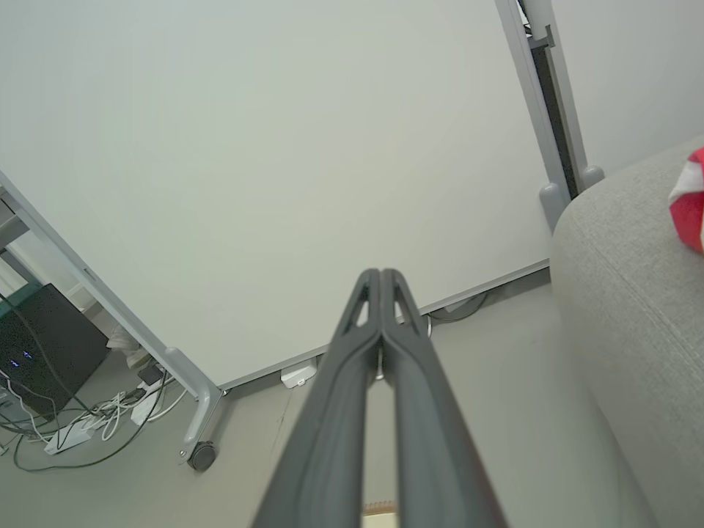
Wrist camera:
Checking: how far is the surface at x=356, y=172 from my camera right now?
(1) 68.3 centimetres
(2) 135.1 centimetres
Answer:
(1)
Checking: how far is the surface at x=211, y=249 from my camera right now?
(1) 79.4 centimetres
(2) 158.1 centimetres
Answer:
(1)
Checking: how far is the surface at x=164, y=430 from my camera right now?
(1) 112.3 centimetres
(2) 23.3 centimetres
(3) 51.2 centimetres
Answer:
(1)
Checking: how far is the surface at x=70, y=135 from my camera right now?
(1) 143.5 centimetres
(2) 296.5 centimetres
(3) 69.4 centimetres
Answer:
(3)
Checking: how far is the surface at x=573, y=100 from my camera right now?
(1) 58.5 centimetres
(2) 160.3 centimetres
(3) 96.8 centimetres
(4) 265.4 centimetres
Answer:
(1)
